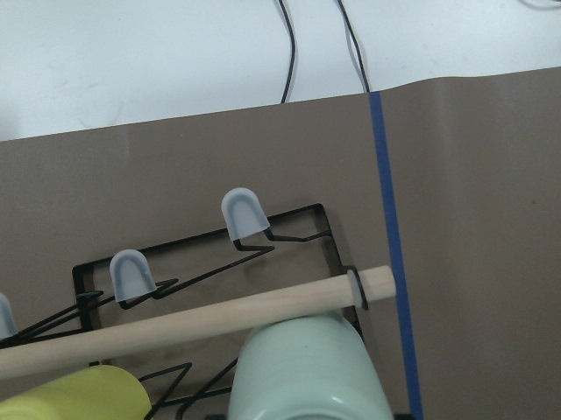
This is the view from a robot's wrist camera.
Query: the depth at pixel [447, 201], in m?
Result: 0.349
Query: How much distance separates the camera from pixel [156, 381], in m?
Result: 0.352
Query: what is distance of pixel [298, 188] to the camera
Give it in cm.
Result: 36.2
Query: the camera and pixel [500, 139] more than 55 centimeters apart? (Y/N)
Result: N
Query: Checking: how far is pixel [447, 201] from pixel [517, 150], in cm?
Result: 7.5
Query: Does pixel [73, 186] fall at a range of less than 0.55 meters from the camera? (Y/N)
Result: Y
